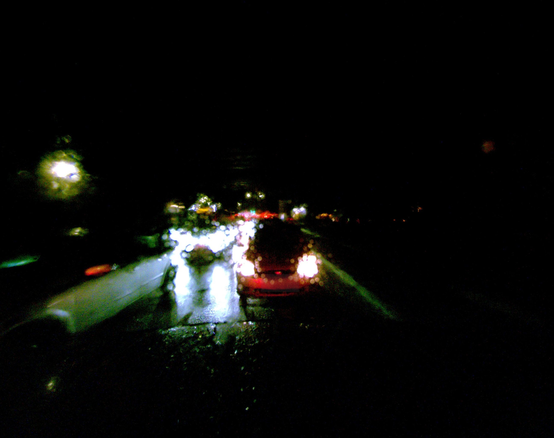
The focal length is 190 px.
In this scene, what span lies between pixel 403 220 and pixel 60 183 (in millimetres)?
53055

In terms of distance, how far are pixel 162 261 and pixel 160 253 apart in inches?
10.0

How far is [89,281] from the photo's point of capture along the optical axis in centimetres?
238

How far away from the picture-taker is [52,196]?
10337 millimetres

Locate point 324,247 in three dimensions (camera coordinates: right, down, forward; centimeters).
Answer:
(233, 133, 978)

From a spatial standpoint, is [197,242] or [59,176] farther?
[59,176]

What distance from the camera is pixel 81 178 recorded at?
472 inches

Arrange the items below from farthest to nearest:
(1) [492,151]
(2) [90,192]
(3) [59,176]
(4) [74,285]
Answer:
1. (2) [90,192]
2. (3) [59,176]
3. (1) [492,151]
4. (4) [74,285]

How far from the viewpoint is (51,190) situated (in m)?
10.3

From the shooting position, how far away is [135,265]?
337cm

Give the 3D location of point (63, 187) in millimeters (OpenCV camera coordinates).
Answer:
(-12070, -1882, 10926)

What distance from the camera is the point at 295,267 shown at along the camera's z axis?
358 cm

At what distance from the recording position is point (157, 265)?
3.85 m

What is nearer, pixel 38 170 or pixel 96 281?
pixel 96 281

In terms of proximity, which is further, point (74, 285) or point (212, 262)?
point (212, 262)

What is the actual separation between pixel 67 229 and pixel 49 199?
186cm

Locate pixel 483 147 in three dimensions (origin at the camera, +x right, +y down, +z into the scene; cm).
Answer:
(304, -109, 288)

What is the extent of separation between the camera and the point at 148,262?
3.69 meters

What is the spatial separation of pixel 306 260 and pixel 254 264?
1077mm

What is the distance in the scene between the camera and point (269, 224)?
404 inches

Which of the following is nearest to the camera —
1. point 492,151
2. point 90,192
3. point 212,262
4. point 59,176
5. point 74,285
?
point 74,285

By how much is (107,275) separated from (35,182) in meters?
12.2

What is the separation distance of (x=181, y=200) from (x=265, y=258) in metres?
24.3
